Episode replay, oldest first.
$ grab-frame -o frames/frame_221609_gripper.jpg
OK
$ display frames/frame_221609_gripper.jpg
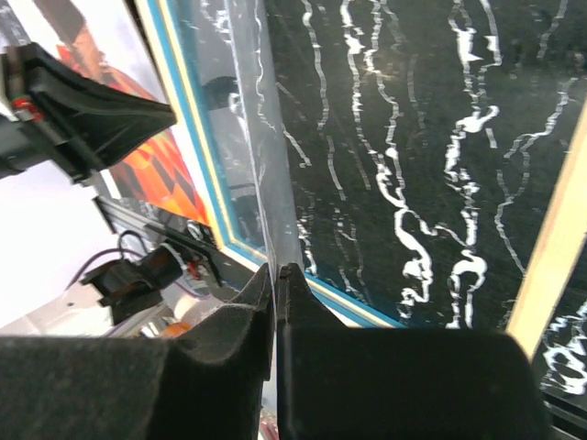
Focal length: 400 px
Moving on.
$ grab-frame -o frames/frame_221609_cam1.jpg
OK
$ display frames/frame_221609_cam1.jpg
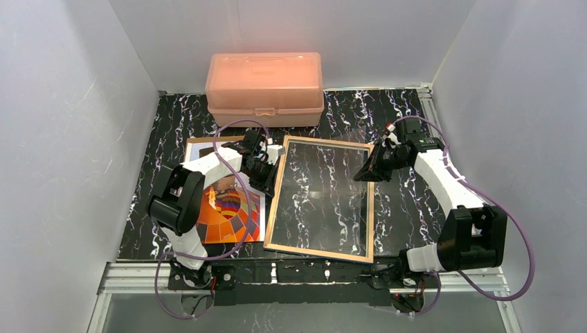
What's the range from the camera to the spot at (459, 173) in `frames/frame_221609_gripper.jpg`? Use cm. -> 23.0 cm from the camera.
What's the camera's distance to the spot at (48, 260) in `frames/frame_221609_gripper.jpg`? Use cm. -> Somewhere near 80.3 cm.
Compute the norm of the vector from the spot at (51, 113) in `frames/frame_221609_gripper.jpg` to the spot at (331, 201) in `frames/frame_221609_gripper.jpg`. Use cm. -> Best guess: 22.4 cm.
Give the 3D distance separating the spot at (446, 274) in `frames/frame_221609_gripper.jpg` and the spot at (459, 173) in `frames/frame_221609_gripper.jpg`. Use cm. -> I'd say 8.4 cm.
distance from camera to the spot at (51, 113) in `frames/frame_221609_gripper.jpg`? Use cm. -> I'd say 30.0 cm.
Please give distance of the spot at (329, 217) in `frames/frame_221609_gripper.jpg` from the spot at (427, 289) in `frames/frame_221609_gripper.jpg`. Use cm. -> My estimate is 9.8 cm.
